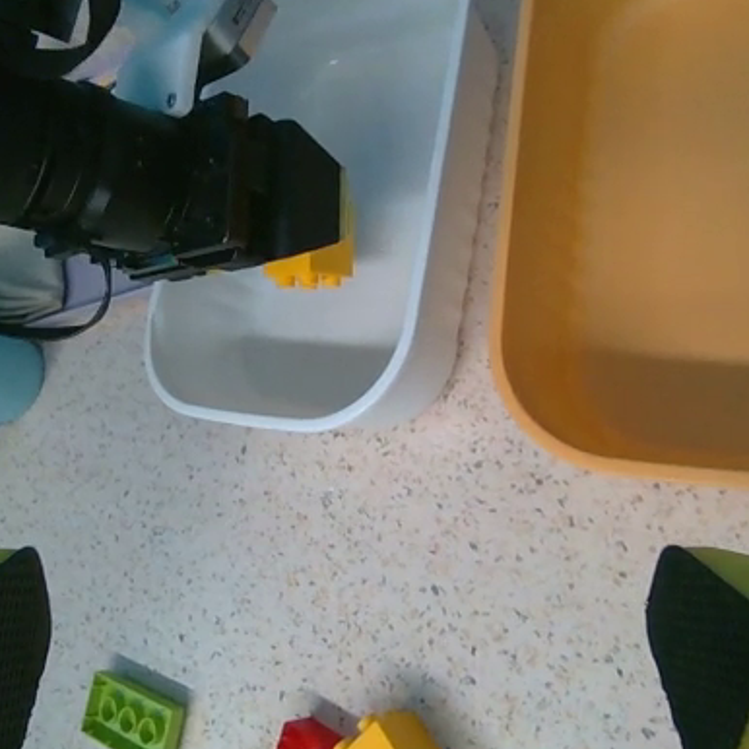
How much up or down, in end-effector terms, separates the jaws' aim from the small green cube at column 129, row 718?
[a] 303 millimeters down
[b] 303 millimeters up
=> a
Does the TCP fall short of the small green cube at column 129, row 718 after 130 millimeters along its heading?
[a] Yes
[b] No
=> a
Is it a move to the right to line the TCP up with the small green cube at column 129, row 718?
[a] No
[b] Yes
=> a
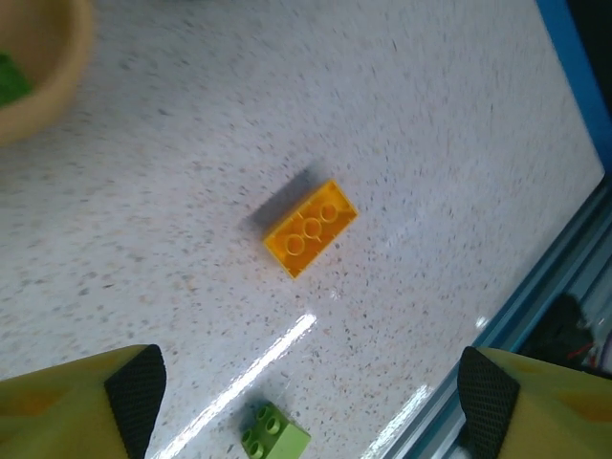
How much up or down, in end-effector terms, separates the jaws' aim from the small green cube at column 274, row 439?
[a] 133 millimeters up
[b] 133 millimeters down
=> b
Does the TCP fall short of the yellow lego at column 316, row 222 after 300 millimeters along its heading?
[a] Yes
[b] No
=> b
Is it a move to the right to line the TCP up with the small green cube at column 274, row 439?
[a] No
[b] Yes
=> a
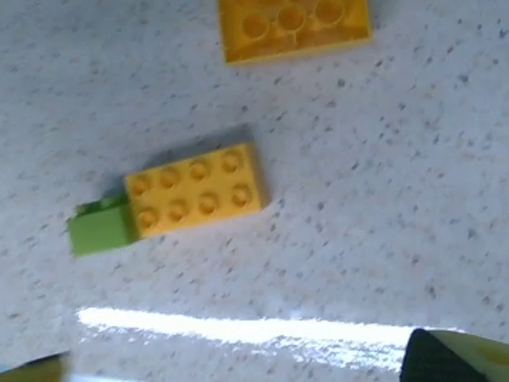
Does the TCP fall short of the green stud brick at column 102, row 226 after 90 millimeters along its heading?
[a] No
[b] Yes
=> b
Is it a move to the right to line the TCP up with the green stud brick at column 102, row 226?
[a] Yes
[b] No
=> b
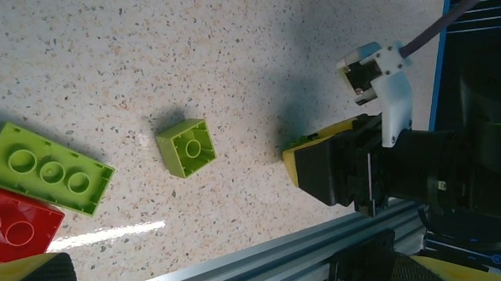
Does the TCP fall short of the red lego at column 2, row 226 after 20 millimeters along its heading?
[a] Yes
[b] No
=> a
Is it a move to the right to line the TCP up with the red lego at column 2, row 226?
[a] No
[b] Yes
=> a
